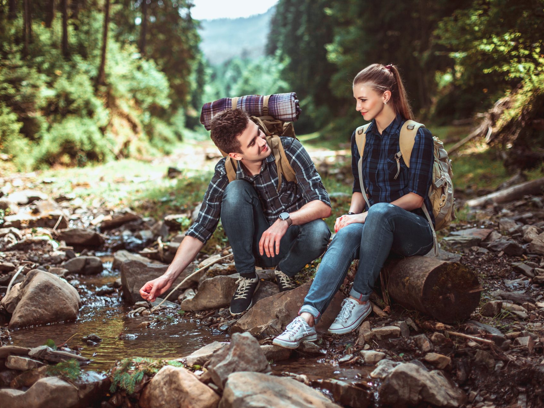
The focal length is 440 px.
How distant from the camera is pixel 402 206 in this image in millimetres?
2848

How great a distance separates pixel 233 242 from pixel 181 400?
1.30 meters

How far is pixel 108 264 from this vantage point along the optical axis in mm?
5535

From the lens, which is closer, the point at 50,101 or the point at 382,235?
the point at 382,235

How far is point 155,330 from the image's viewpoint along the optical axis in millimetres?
3346

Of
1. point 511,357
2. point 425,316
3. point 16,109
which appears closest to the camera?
point 511,357

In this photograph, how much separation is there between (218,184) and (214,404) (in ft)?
5.55

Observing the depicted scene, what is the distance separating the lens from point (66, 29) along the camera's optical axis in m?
12.6

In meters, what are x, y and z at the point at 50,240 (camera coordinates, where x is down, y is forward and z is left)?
(0.49, 5.90, 3.03)

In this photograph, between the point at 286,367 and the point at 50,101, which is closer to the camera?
the point at 286,367

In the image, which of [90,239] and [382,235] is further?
[90,239]

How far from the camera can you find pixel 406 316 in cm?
293

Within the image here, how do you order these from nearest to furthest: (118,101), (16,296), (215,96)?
(16,296), (118,101), (215,96)

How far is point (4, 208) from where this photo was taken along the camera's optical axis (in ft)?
20.4

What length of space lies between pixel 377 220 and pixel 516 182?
6059mm

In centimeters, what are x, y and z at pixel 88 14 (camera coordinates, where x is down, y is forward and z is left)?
(-618, 1413, 597)

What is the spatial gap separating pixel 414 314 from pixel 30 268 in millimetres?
3977

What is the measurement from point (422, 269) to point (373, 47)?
19.0m

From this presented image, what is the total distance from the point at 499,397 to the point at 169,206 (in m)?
6.43

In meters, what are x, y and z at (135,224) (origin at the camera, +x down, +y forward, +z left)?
(0.34, 7.14, 2.25)

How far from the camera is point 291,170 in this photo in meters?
3.24

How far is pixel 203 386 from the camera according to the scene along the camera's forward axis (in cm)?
221

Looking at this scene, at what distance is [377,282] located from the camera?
3210mm
